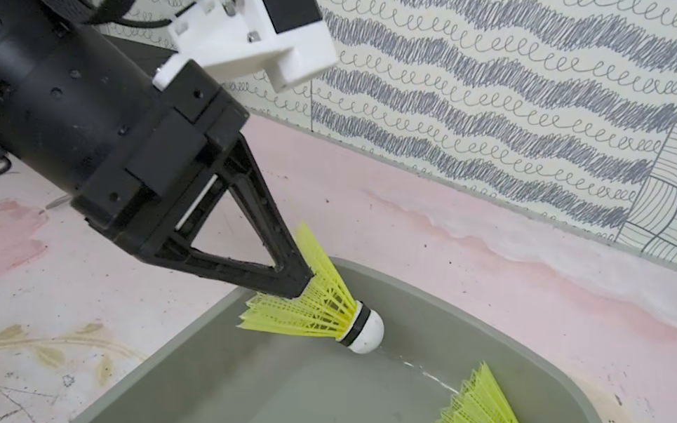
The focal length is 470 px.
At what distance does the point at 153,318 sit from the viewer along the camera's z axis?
15.40 inches

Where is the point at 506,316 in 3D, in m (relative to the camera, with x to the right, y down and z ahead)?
(0.150, 0.087, 0.400)

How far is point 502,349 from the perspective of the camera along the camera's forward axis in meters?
0.298

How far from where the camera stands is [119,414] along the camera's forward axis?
267mm

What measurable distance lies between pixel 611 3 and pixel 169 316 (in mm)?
462

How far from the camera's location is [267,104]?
2.296ft

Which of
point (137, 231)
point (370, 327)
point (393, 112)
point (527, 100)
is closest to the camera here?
point (137, 231)

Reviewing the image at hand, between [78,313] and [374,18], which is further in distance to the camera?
[374,18]

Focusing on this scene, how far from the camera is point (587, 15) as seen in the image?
43.7 centimetres

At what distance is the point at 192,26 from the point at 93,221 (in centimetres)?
10.1

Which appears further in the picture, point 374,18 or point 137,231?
point 374,18

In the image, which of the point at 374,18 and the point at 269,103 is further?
the point at 269,103

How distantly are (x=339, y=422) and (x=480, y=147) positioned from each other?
0.356 m

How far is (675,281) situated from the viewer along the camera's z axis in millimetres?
441

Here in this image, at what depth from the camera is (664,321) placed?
0.399m

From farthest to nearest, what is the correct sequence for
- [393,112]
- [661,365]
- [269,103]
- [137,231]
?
[269,103] > [393,112] > [661,365] > [137,231]

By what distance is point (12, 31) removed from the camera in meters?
0.179

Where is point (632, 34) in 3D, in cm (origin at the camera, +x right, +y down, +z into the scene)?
(27.0, -14.9, 42.4)

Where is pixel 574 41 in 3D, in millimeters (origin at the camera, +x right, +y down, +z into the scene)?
(229, -151, 453)

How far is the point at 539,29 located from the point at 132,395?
1.488 feet

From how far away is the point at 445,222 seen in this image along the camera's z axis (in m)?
0.504

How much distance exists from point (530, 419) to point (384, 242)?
0.223 meters

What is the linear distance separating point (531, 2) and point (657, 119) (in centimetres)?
16.2
